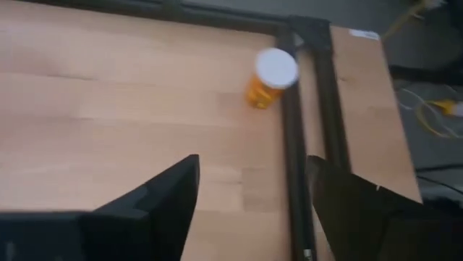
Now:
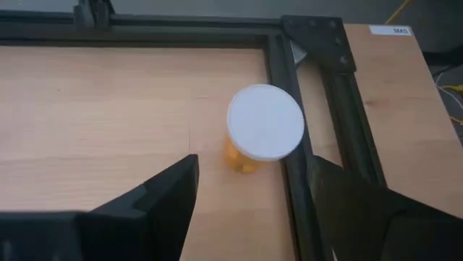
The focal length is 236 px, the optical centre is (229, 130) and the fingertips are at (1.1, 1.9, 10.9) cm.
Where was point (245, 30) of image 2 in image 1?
[264, 21]
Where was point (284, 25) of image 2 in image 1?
[290, 21]
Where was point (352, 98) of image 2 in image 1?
[331, 73]
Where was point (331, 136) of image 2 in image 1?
[314, 96]
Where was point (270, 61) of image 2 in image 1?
[278, 44]
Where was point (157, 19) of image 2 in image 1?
[210, 7]
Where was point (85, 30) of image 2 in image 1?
[165, 8]
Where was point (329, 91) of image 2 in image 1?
[316, 68]
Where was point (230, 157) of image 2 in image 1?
[249, 97]
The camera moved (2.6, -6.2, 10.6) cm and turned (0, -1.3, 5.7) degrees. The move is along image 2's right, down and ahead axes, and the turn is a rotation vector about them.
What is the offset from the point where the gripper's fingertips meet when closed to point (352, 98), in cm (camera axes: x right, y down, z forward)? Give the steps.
In image 1: (331, 73)
Lens distortion: small
Corrected for the turn = (331, 73) rotated by (0, 1.3, -5.7) degrees = (331, 62)
Shift in y = 62 - 98 = -36 px
Pixels from centre = 62 - 130 = -68 px
Depth = (focal length * move down - pixels from centre * move ahead) / shift = (236 * (-6.2) - (-68) * 10.6) / (-36) = (-1463.2 - (-720.8)) / (-36) = -742.4 / (-36) = 20.6 cm
Right of the camera = (x - centre x) * depth / focal length = (352 - 229) * 20.6 / 236 = 10.7 cm
Down from the camera = (y - centre y) * depth / focal length = (98 - 130) * 20.6 / 236 = -2.8 cm
From the fingertips = (right, down, depth) - fingertips = (10.7, -2.8, 20.6) - (1.1, 1.9, 10.9) = (9.6, -4.7, 9.7) cm
Between the fingers? no
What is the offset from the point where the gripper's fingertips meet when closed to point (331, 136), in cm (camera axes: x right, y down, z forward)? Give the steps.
In image 1: (314, 96)
Lens distortion: small
Corrected for the turn = (314, 96) rotated by (0, 1.3, -5.7) degrees = (316, 87)
Shift in y = 87 - 136 = -49 px
Pixels from centre = 87 - 130 = -43 px
Depth = (focal length * move down - pixels from centre * move ahead) / shift = (236 * (-6.2) - (-43) * 10.6) / (-49) = (-1463.2 - (-455.8)) / (-49) = -1007.4 / (-49) = 20.6 cm
Right of the camera = (x - centre x) * depth / focal length = (331 - 229) * 20.6 / 236 = 8.9 cm
Down from the camera = (y - centre y) * depth / focal length = (136 - 130) * 20.6 / 236 = 0.5 cm
From the fingertips = (right, down, depth) - fingertips = (8.9, 0.5, 20.6) - (1.1, 1.9, 10.9) = (7.8, -1.4, 9.7) cm
Between the fingers? no
